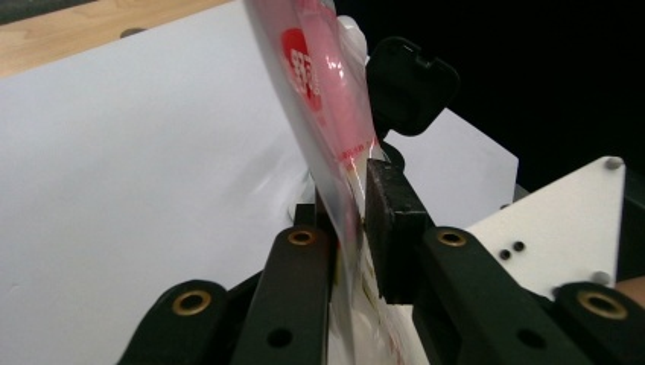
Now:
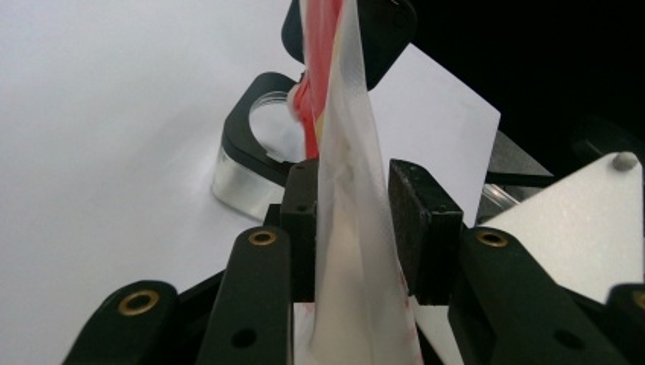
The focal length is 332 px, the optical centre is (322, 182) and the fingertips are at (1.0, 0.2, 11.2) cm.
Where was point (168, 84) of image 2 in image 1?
[249, 132]
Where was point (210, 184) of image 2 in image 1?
[286, 211]
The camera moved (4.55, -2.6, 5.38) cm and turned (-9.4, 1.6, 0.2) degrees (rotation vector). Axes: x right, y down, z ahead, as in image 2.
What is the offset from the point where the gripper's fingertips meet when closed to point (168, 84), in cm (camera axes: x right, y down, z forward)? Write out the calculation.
Same point in image 1: (249, 132)
Lens distortion: small
Corrected for the turn = (249, 132) rotated by (9.4, -1.6, -0.2) degrees = (236, 74)
Parallax in x = 236 − 168 = 68 px
Pixels from centre = 236 − 322 = -86 px
Depth = (focal length × move right − pixels from centre × move ahead) / parallax = (332 × 4.55 − (-86) × 5.38) / 68 = (1510.6 − (-462.68)) / 68 = 1973.28 / 68 = 29.0 cm
Right of the camera ≈ -13.7 cm
Down from the camera ≈ -8.7 cm
From the fingertips = (right, down, depth) − fingertips = (-13.7, -8.7, 29.0) − (1.0, 0.2, 11.2) = (-14.7, -8.9, 17.8) cm
If I closed now, would that point be between the fingertips? no
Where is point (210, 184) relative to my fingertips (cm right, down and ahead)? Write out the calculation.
Same point in image 1: (286, 211)
Lens distortion: small
Corrected for the turn = (286, 211) rotated by (9.4, -1.6, -0.2) degrees = (277, 157)
Parallax in x = 277 − 210 = 67 px
Pixels from centre = 277 − 322 = -45 px
Depth = (focal length × move right − pixels from centre × move ahead) / parallax = (332 × 4.55 − (-45) × 5.38) / 67 = (1510.6 − (-242.1)) / 67 = 1752.7 / 67 = 26.2 cm
Right of the camera = (x − centre x) × depth / focal length = (210 − 322) × 26.2 / 332 = -8.8 cm
Down from the camera = (y − centre y) × depth / focal length = (184 − 182) × 26.2 / 332 = 0.2 cm
From the fingertips = (right, down, depth) − fingertips = (-8.8, 0.2, 26.2) − (1.0, 0.2, 11.2) = (-9.8, 0.0, 15.0) cm
If I closed now, would that point be between the fingertips? no
